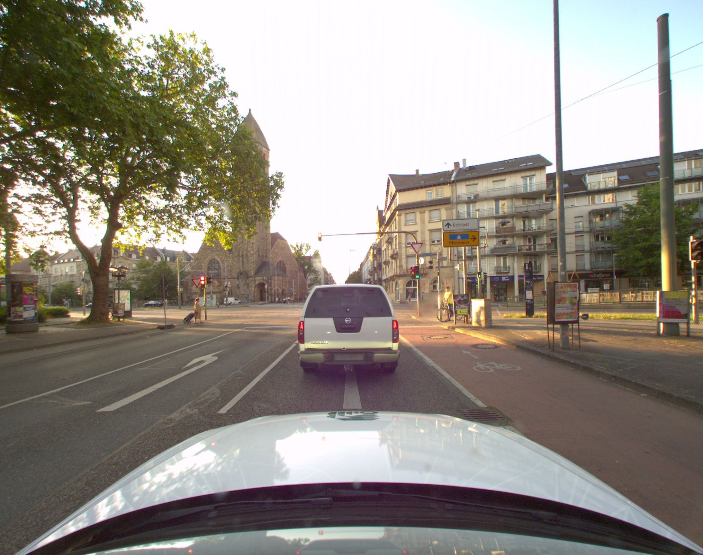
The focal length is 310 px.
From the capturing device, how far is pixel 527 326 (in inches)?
432

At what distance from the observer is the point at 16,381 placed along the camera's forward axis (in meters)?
6.22

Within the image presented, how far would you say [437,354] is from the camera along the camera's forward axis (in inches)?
305

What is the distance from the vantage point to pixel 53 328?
55.7 feet

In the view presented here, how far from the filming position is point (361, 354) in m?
5.31

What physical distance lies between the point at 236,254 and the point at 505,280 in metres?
62.1

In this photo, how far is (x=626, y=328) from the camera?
1022 centimetres

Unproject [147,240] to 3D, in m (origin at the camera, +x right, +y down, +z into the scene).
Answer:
(-17.04, -3.02, 26.04)

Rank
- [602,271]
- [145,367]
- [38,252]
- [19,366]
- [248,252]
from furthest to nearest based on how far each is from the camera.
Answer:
[248,252], [602,271], [38,252], [19,366], [145,367]

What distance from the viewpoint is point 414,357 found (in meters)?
7.56

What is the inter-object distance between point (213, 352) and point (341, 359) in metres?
4.97

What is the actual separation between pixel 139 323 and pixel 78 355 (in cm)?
1231

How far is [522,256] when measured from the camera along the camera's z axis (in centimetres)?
4575

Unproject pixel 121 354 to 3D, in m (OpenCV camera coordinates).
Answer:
(-6.97, 2.30, 9.24)

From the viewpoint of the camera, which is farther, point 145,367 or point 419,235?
point 419,235

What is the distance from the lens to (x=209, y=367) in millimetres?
6778

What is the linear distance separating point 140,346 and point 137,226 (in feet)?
54.2

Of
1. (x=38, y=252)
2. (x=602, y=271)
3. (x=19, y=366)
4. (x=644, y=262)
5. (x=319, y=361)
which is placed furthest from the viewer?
(x=602, y=271)

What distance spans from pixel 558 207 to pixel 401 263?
4443 centimetres

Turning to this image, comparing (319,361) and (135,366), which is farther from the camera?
(135,366)

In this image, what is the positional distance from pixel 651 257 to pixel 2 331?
58.0 meters

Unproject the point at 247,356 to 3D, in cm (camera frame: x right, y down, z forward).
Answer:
(-261, 198, 770)

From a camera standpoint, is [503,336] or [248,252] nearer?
[503,336]
